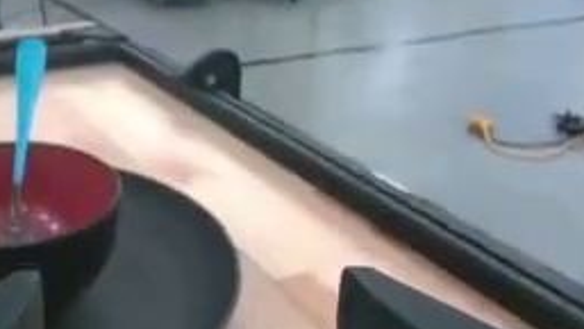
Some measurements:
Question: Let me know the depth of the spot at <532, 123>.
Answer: 334.6 cm

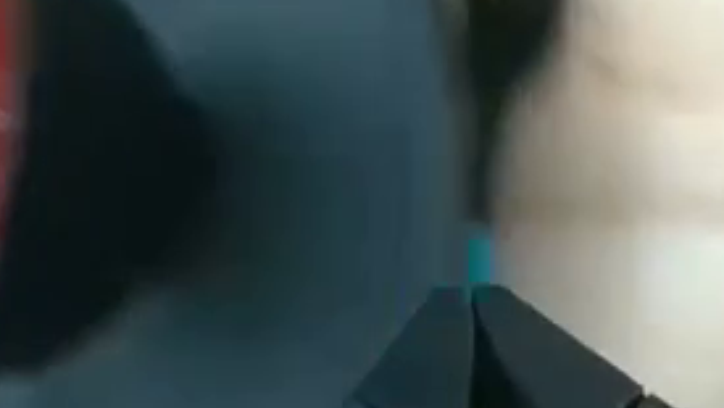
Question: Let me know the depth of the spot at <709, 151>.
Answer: 14.2 cm

